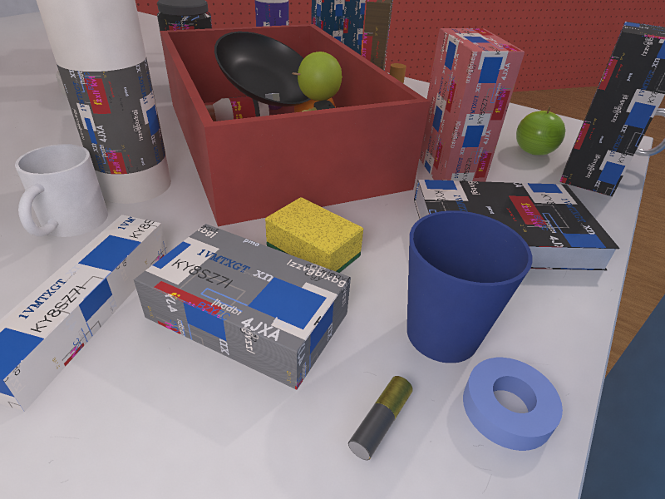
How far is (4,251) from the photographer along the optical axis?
463mm

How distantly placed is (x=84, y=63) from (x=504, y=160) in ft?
1.840

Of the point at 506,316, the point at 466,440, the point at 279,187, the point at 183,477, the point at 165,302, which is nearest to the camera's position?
the point at 183,477

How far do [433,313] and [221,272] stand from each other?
0.180 metres

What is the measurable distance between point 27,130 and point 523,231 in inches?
28.03

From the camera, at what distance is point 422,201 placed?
0.542m

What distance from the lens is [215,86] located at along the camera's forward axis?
0.782 m

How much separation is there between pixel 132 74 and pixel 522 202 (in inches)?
17.88

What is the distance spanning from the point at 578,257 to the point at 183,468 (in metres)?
0.425

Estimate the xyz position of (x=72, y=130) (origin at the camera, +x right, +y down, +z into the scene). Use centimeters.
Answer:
(-39.7, -18.1, 68.7)

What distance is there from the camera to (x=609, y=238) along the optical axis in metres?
0.482

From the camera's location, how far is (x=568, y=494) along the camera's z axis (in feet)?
0.988

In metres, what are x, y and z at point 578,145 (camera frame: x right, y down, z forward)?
(0.328, -0.139, 0.600)

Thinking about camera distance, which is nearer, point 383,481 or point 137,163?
point 383,481

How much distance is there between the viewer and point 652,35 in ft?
1.670

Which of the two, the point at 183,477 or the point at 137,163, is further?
the point at 137,163

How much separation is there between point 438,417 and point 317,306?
12.4cm

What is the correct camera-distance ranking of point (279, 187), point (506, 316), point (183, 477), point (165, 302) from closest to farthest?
point (183, 477) < point (165, 302) < point (506, 316) < point (279, 187)

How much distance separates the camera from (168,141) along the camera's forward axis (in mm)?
675

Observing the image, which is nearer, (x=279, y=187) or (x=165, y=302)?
(x=165, y=302)

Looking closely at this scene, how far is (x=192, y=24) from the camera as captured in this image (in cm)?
73.6

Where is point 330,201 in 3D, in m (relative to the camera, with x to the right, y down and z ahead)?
(-0.003, -0.059, 0.558)

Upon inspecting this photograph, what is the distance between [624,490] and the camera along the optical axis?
2.215 feet
